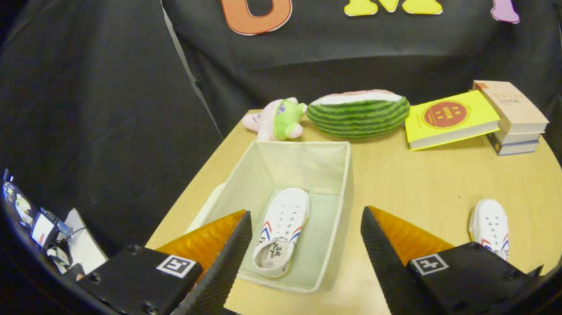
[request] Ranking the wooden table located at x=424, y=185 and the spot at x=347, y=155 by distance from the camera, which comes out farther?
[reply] Looks like the wooden table located at x=424, y=185.
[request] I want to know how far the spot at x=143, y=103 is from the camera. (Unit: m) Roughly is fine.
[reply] 0.78 meters.
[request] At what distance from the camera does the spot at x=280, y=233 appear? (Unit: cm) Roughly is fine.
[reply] Maybe 37 centimeters.
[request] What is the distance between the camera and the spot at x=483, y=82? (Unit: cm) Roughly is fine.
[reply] 41 centimeters.
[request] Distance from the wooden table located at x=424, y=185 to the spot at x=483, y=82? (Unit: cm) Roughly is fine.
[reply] Best guess: 49 centimeters.
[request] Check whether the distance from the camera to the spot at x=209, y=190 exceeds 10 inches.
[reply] yes
